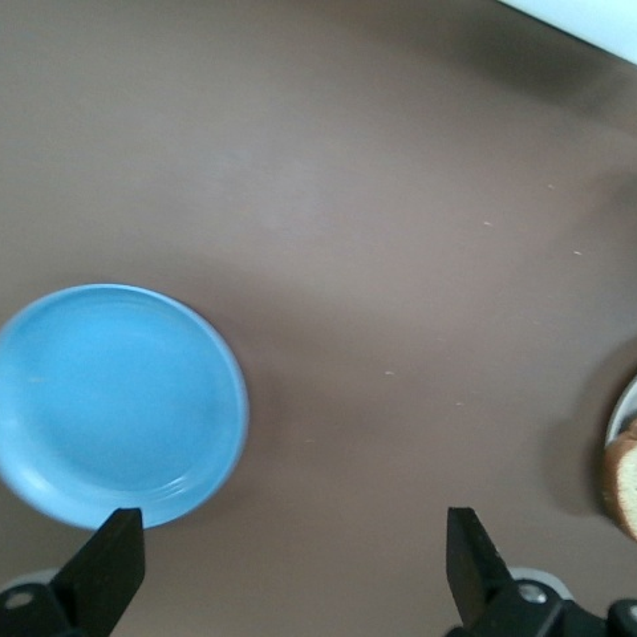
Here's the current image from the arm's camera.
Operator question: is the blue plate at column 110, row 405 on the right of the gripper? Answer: nope
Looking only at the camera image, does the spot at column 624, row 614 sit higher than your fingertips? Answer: nope
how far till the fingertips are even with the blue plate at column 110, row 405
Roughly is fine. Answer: about 25 centimetres
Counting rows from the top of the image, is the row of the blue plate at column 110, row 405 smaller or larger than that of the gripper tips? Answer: smaller
